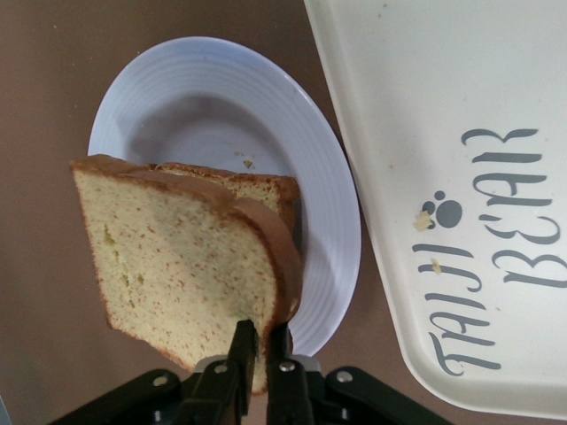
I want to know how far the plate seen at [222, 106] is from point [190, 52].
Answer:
Roughly 3.4 cm
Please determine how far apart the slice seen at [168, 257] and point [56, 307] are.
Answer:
Roughly 32.9 cm
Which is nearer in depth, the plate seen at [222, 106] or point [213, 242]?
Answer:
Point [213, 242]
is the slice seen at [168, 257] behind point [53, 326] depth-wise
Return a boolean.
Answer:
False
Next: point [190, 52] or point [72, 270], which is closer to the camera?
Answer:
Point [190, 52]
